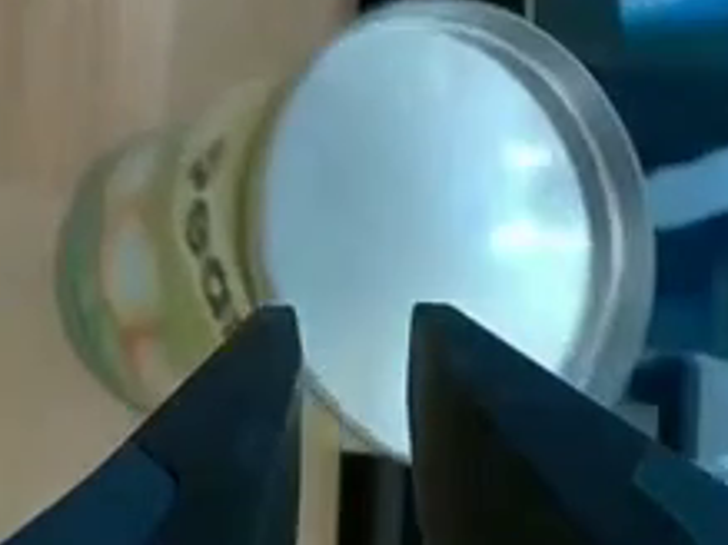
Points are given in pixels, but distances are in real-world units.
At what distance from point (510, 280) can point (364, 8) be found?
12.7 centimetres

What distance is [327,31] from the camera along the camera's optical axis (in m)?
0.262

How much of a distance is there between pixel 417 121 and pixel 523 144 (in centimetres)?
1.9

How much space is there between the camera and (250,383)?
8.5cm

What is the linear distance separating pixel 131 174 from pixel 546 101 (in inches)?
3.00

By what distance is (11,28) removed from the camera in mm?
220

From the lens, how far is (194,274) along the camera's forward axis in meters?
0.163

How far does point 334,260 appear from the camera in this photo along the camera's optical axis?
146 millimetres

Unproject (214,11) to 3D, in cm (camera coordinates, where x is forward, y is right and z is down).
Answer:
(24.6, -3.5, -6.1)

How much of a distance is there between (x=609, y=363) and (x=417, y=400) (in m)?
0.078

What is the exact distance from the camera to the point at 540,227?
165 millimetres

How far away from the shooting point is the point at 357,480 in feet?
0.853

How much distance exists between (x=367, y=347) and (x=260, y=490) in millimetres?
79

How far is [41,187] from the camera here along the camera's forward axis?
0.222 m

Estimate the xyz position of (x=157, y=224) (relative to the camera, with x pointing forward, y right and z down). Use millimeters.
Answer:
(174, -34, -8)

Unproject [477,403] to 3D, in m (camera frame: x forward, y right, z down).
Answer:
(0.084, 0.008, 0.010)

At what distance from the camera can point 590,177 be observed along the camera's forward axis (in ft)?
0.558
